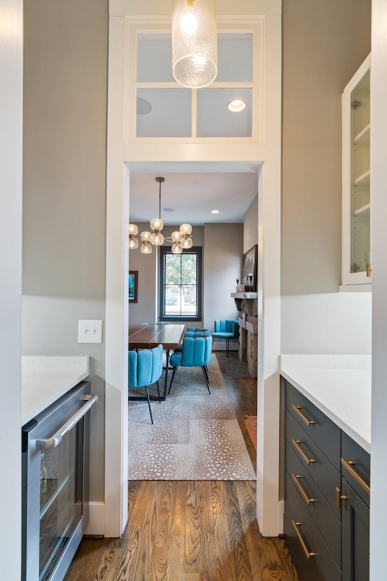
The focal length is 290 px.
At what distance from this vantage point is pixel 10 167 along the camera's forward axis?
1.74ft

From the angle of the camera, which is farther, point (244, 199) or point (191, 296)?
point (191, 296)

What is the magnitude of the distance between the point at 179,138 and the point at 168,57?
1.55ft

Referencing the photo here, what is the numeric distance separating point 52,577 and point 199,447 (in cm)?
150

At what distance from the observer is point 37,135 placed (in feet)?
5.09

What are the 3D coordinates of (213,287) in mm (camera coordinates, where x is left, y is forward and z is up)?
(-459, 6691, 78)

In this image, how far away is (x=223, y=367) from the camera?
5.18 meters

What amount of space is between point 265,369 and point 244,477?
104 cm

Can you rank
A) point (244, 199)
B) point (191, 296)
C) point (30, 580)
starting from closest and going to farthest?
point (30, 580)
point (244, 199)
point (191, 296)

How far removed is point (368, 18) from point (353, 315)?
1612 mm

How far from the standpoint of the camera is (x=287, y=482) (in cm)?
149

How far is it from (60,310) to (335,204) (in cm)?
161

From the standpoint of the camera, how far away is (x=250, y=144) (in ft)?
5.08

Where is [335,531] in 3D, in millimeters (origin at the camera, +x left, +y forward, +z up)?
(-473, 955, -803)

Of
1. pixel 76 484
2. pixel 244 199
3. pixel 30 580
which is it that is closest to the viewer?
pixel 30 580

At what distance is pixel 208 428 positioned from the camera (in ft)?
9.09

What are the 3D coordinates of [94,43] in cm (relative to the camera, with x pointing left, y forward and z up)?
(54, 155, 134)

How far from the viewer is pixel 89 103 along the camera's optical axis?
155 cm

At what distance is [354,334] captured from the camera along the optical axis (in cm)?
158

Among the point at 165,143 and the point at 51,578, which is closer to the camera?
the point at 51,578

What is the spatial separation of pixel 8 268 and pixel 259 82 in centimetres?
167

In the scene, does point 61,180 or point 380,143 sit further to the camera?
point 61,180

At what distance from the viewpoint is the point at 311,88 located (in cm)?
156
